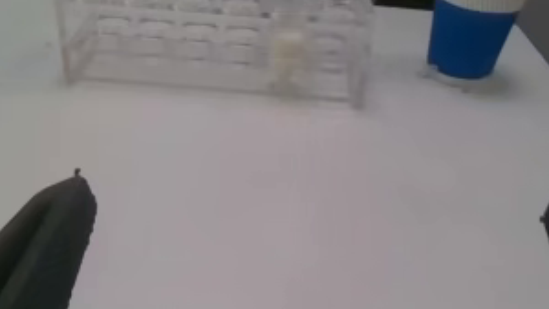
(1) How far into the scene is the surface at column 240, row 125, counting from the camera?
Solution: ~44.6 centimeters
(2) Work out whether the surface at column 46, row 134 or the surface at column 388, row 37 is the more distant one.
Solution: the surface at column 388, row 37
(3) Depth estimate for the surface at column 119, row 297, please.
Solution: ~29.6 centimeters
